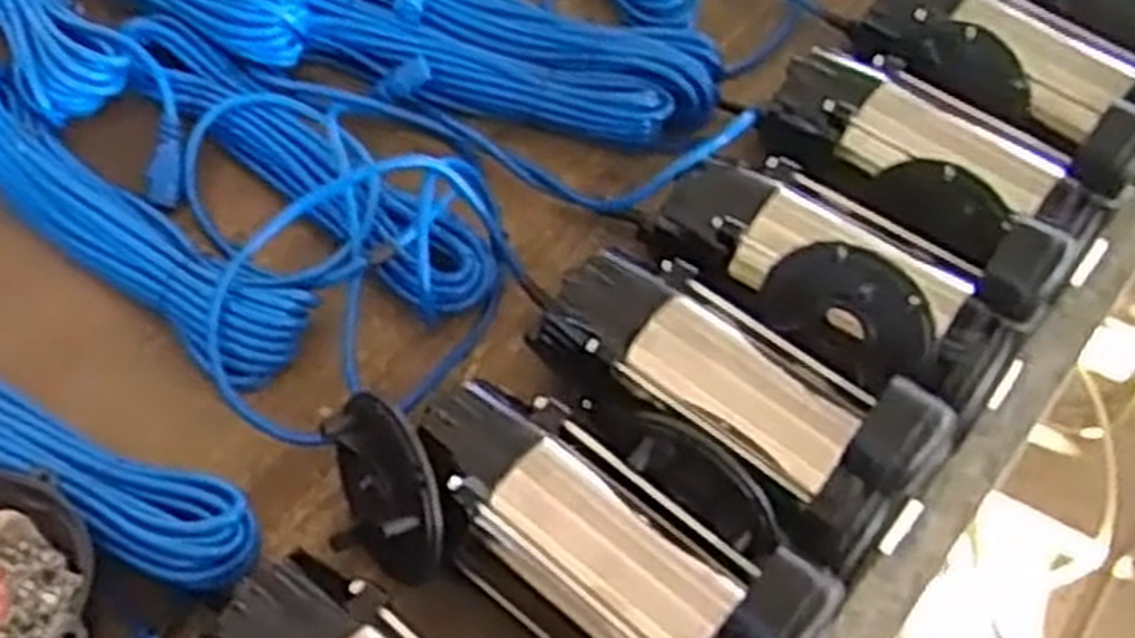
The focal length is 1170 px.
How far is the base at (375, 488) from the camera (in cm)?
64.9
